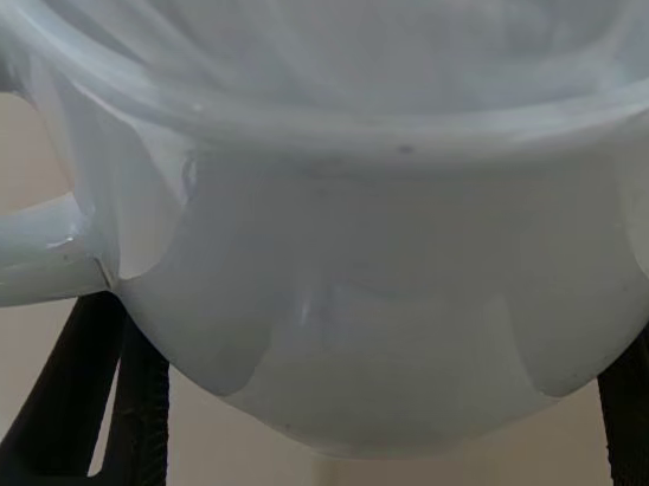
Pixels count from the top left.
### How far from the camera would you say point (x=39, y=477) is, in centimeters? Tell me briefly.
About 8.2 centimeters.

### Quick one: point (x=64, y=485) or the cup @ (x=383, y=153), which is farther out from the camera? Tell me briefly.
Farther: point (x=64, y=485)

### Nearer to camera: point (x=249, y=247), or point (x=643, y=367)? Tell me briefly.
Going with point (x=249, y=247).

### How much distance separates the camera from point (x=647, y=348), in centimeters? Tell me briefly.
About 9.7 centimeters from the camera.

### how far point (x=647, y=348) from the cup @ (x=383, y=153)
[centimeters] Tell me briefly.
Around 5.7 centimeters, point to point.

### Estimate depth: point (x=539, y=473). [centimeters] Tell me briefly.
It's 16.6 centimeters away.

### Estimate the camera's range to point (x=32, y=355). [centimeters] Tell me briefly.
Its depth is about 18.4 centimeters.

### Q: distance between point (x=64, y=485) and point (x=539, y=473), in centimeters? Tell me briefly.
Straight line: 11.5 centimeters.

